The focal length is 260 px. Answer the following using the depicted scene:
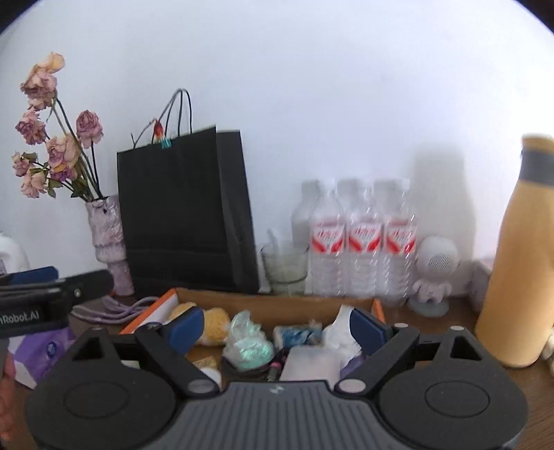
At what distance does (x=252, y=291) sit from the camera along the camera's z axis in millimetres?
493

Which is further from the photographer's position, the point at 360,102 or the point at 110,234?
the point at 110,234

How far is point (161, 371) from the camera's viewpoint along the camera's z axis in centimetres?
6.2

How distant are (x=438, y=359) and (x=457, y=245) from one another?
455mm

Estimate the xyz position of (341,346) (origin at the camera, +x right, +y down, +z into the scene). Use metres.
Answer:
(0.078, 0.121, 0.297)

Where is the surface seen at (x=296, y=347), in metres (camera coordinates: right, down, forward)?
(0.022, 0.121, 0.301)

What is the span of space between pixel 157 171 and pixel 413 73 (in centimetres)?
48.9

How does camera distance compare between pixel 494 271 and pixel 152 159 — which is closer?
pixel 494 271

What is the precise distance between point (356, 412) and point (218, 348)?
1.138 feet

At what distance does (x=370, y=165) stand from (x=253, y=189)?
219mm

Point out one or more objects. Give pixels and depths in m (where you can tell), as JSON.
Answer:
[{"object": "blue packet", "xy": [294, 334], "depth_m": 0.328}, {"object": "white pack", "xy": [310, 363], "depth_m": 0.268}, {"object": "purple pouch", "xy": [48, 349]}, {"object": "white tissue wad", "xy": [341, 329], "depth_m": 0.320}]

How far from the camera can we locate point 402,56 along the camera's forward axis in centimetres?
32.0

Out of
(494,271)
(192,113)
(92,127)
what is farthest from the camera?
(192,113)

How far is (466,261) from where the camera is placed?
0.410 metres

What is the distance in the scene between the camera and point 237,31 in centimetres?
36.9

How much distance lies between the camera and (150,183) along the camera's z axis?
412 millimetres

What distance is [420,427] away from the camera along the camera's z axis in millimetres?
38

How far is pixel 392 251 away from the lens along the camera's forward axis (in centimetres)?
39.2
